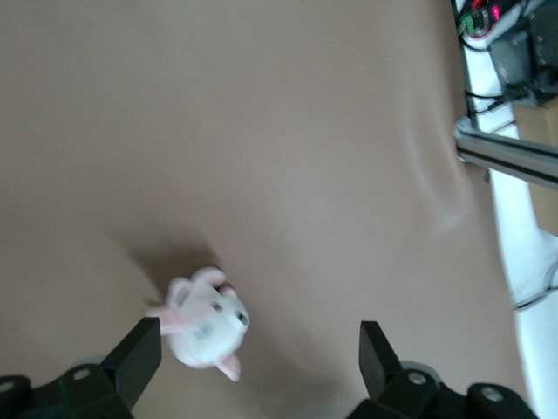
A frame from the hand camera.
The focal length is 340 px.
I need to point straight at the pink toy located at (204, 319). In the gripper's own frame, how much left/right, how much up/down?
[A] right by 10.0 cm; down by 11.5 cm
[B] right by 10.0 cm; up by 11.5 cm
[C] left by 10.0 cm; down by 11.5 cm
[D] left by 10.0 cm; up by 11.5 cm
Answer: [C] left by 10.0 cm; down by 11.5 cm
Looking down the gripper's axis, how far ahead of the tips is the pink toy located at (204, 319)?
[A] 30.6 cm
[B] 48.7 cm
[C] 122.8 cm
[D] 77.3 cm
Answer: [A] 30.6 cm
